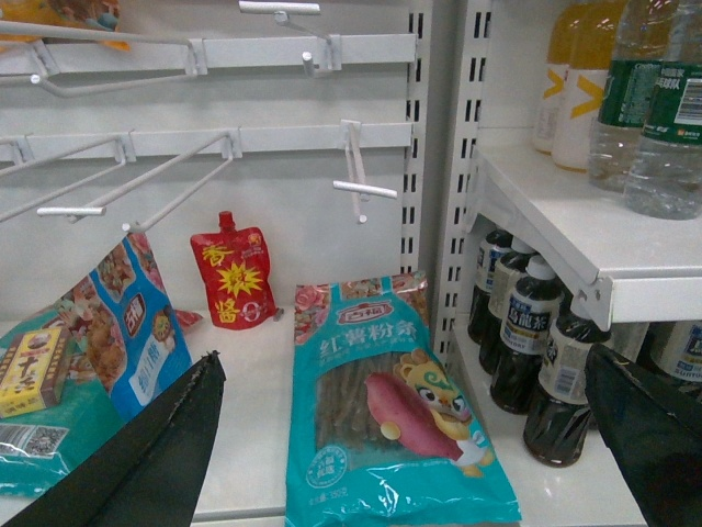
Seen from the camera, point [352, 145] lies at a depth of 55.2 centimetres.
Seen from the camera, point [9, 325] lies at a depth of 65.7 centimetres.
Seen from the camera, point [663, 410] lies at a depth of 7.8 centimetres.
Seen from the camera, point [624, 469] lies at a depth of 8.9 centimetres.
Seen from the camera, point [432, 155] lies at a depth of 63.3 centimetres.
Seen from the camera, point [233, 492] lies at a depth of 41.4 centimetres.
